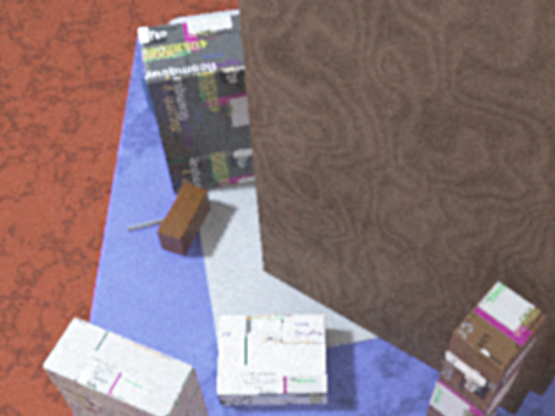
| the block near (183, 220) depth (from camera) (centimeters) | 75.0 |
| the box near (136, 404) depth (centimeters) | 50.8 |
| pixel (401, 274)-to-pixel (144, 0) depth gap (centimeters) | 156.6 |
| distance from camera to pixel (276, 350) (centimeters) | 68.1 |
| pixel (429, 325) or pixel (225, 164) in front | pixel (429, 325) |
